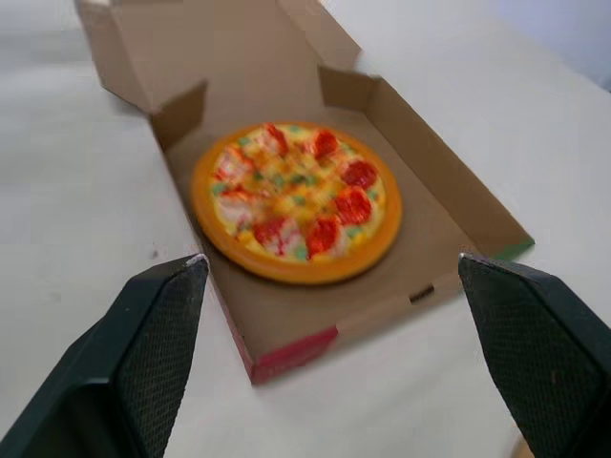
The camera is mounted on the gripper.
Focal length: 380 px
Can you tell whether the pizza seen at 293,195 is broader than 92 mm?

yes

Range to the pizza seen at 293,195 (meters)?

0.293

